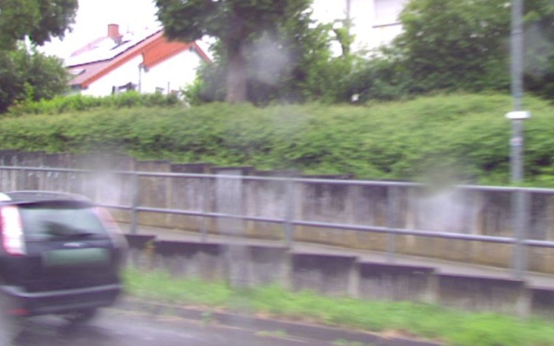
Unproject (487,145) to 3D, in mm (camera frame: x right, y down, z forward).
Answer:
(2957, -370, 9997)

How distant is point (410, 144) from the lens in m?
10.7

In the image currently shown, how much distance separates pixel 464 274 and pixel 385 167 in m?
2.61

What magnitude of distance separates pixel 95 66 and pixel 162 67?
166 inches

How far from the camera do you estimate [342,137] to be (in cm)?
1151

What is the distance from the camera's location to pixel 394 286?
7893mm

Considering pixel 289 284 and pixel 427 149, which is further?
pixel 427 149

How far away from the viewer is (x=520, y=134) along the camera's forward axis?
9.46 meters

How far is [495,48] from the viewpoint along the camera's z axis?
1617 centimetres

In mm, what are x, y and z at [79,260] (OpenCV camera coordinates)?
(-1704, 738, 6172)

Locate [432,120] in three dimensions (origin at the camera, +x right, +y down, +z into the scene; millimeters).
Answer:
(2531, -823, 11574)

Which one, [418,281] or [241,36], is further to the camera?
[241,36]

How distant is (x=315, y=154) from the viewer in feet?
38.5

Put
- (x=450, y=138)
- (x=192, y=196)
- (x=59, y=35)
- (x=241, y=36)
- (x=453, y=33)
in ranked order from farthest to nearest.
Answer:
(x=59, y=35)
(x=453, y=33)
(x=241, y=36)
(x=192, y=196)
(x=450, y=138)

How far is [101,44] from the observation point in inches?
2079

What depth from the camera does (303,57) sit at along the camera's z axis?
19878 mm

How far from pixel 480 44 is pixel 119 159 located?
8.29m

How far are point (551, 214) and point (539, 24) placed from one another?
7981 mm

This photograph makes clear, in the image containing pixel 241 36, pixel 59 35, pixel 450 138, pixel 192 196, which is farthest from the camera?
pixel 59 35

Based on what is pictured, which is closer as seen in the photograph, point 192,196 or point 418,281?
point 418,281

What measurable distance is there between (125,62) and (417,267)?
37866mm

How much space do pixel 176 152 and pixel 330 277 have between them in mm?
6176

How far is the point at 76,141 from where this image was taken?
616 inches
